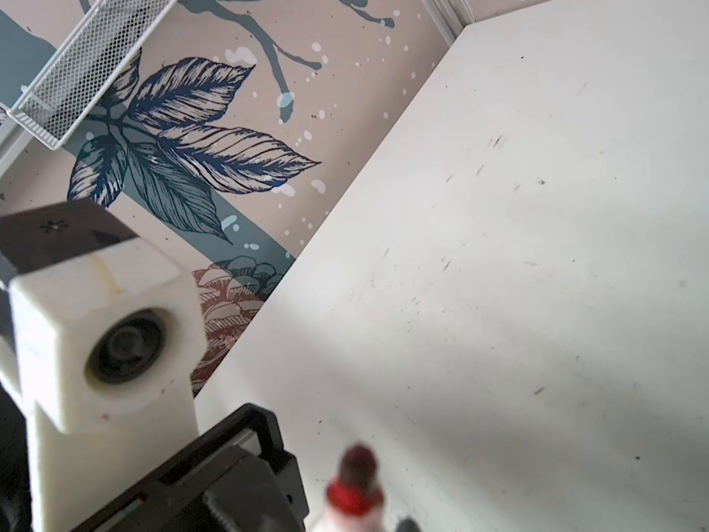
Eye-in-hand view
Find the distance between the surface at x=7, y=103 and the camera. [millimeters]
513 millimeters

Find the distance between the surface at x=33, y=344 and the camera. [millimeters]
82 millimeters

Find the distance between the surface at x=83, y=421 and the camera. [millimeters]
90 millimeters

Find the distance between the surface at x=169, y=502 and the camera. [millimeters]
119 millimeters

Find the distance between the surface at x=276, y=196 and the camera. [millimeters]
694 millimeters

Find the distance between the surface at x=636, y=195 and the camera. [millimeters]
335 millimeters

